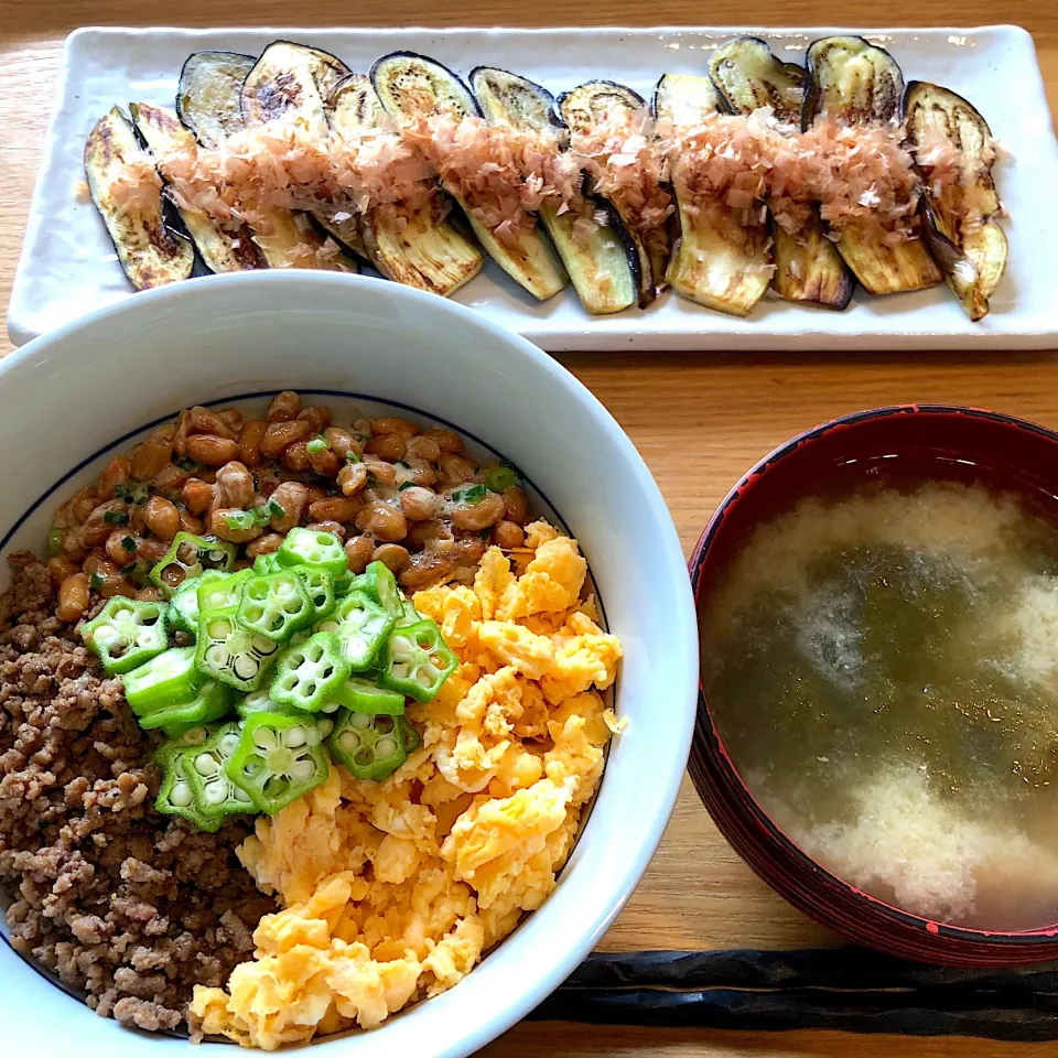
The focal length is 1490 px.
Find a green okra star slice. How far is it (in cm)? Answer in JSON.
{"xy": [279, 759], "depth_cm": 31.7}
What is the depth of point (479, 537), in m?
0.360
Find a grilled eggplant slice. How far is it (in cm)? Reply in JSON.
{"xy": [786, 100], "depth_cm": 50.6}
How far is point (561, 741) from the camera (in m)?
0.329
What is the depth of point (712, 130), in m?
0.473
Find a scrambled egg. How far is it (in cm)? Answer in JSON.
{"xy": [433, 813], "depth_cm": 32.7}
